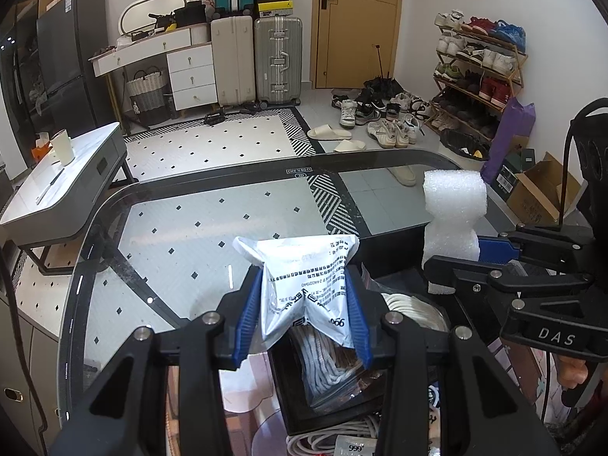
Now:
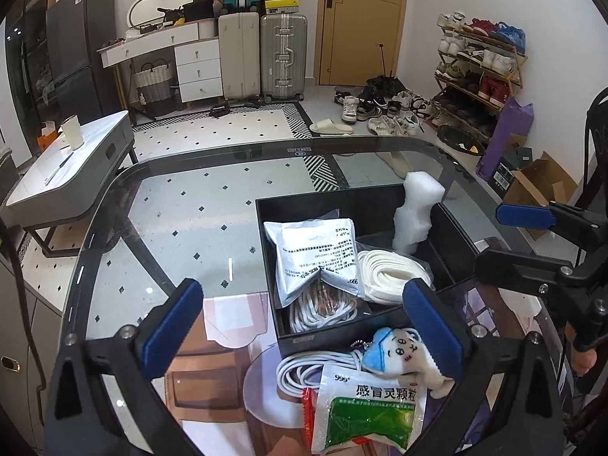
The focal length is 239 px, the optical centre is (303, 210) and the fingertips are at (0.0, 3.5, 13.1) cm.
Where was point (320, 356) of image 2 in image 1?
[333, 425]
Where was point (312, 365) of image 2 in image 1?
[324, 434]
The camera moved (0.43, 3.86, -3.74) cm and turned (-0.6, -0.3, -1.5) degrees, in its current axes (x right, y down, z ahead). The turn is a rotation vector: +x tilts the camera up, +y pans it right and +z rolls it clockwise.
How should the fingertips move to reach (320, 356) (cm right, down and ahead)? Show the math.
Same point in image 1: (333, 425)
Lens distortion: too large to triangulate
Estimated depth ≈ 14.8 cm
Right of the camera ≈ 1.2 cm
Down from the camera ≈ 10.4 cm
From the fingertips = (right, down, depth) − fingertips = (1.2, 10.4, 14.8) − (0.0, 3.5, 13.1) = (1.2, 6.9, 1.7) cm
Would closing now pinch that exact spot? no
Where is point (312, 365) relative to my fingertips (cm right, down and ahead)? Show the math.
Same point in image 1: (324, 434)
Lens distortion: too large to triangulate
Estimated depth ≈ 14.7 cm
Right of the camera ≈ 0.6 cm
Down from the camera ≈ 11.2 cm
From the fingertips = (right, down, depth) − fingertips = (0.6, 11.2, 14.7) − (0.0, 3.5, 13.1) = (0.6, 7.7, 1.6) cm
Would closing now pinch that exact spot? no
